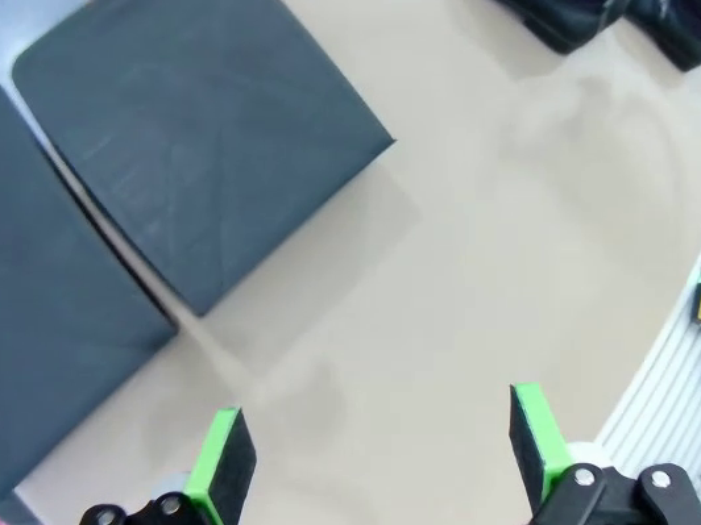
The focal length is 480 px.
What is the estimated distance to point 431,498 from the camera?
0.401 m

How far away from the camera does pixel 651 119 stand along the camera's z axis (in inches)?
22.05

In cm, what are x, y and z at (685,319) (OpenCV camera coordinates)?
(57.3, 9.5, 67.3)

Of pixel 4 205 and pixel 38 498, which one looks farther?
pixel 38 498

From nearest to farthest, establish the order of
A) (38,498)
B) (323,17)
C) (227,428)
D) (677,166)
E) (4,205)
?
1. (227,428)
2. (4,205)
3. (38,498)
4. (323,17)
5. (677,166)

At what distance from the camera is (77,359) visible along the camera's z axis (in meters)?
0.299

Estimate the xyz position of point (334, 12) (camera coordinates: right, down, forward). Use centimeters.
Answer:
(-2.0, -27.5, 47.6)

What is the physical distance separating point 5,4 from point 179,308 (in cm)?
141.7

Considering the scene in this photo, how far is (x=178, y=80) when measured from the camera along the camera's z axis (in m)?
0.327

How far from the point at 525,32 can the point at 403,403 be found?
1.543 feet

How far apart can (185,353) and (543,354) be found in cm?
34.4

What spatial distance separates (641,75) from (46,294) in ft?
2.496

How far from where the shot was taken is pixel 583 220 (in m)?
0.494

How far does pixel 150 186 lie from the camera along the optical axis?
32.1 cm

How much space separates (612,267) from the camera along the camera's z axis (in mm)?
492

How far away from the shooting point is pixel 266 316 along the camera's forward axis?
0.403m

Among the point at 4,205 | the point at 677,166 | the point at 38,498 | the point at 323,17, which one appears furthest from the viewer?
the point at 677,166

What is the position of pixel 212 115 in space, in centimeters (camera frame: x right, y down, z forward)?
(-10.4, -11.0, 33.7)

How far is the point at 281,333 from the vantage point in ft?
1.321

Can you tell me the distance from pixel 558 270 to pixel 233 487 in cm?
44.1

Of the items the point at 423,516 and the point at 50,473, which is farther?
the point at 423,516

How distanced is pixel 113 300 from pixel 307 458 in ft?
0.679

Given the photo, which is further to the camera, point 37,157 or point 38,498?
point 38,498
